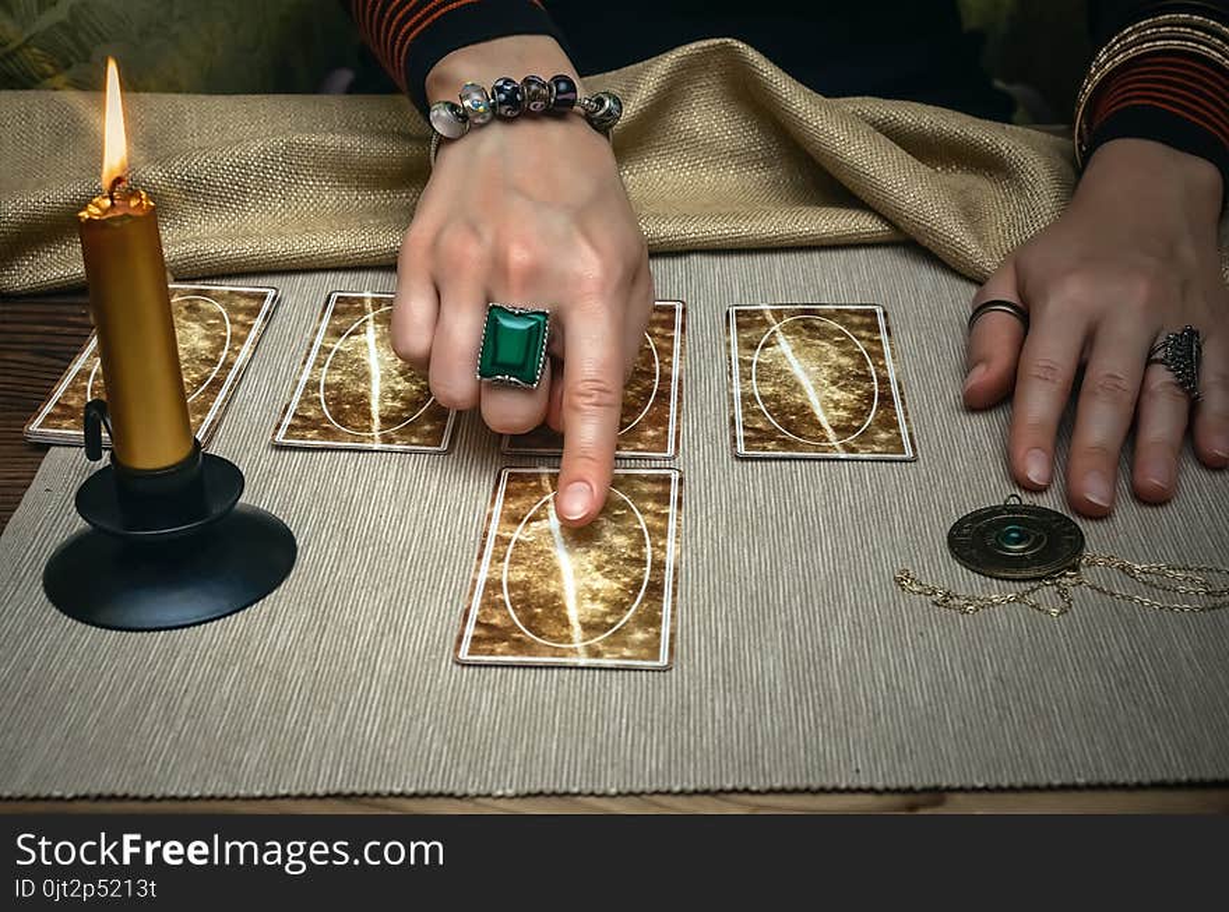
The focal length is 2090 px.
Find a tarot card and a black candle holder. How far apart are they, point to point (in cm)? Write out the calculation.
Tarot card: at (201, 361), depth ≈ 81.4 cm
Black candle holder: at (164, 545), depth ≈ 67.8 cm
Difference across the image ≈ 6.8 cm
Depth difference = 81.4 - 67.8 = 13.6 cm
Total distance = sqrt(difference across the image^2 + depth difference^2) = sqrt(6.8^2 + 13.6^2) = 15.2 cm
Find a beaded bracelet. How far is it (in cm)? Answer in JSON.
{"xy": [518, 105], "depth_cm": 79.3}
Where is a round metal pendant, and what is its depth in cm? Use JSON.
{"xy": [1016, 541], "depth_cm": 70.2}
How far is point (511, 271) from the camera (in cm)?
73.7
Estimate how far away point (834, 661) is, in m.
0.660
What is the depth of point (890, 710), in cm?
64.4
